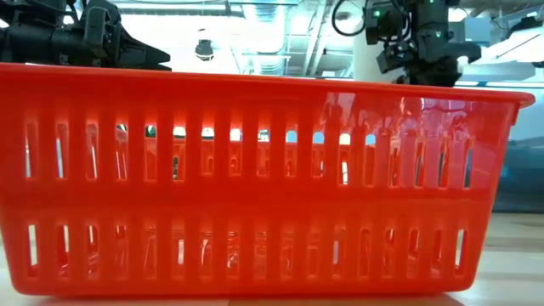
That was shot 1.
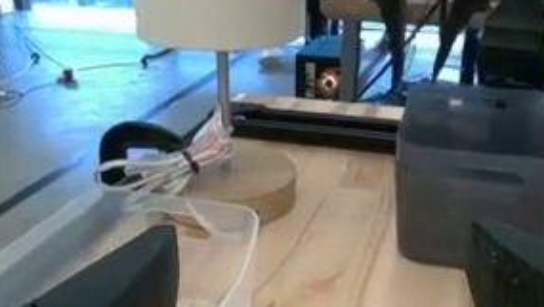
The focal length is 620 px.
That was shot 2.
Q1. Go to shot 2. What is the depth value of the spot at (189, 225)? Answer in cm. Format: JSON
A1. {"result_cm": 52.6}

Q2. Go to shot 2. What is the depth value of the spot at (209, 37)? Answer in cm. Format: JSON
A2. {"result_cm": 52.0}

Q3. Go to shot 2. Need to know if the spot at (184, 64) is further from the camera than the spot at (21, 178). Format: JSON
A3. {"result": true}

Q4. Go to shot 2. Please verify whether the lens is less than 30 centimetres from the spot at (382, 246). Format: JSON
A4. {"result": false}

